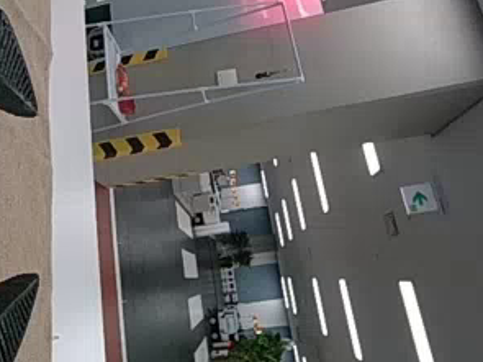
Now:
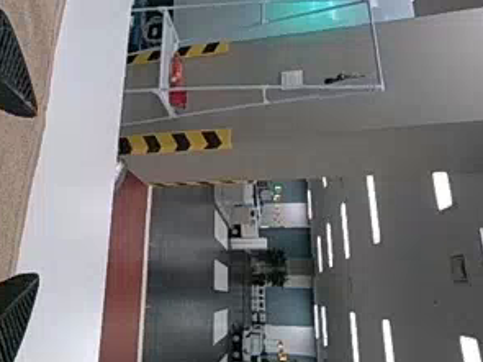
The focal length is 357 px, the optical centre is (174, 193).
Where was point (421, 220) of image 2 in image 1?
[358, 186]
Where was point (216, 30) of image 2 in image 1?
[153, 38]
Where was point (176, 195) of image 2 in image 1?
[136, 194]
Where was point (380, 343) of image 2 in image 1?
[340, 301]
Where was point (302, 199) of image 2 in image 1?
[256, 179]
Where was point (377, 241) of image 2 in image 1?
[326, 210]
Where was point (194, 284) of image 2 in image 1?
[164, 274]
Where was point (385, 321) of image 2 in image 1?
[341, 281]
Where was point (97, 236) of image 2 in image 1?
[89, 238]
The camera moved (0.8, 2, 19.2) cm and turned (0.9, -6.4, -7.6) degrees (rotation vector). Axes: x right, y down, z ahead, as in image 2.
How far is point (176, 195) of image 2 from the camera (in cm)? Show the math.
In image 1: (136, 194)
Lens distortion: small
Corrected for the turn = (136, 194) rotated by (-0.9, 6.4, 7.6) degrees = (176, 197)
Parallax in y = 197 - 195 = 2 px, too small to triangulate
Depth ≈ 408.2 cm
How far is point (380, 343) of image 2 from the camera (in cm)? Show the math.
In image 1: (340, 301)
Lens distortion: small
Corrected for the turn = (340, 301) rotated by (-0.9, 6.4, 7.6) degrees = (375, 339)
Parallax in x = 375 - 380 = -5 px, too small to triangulate
Depth ≈ 559.8 cm
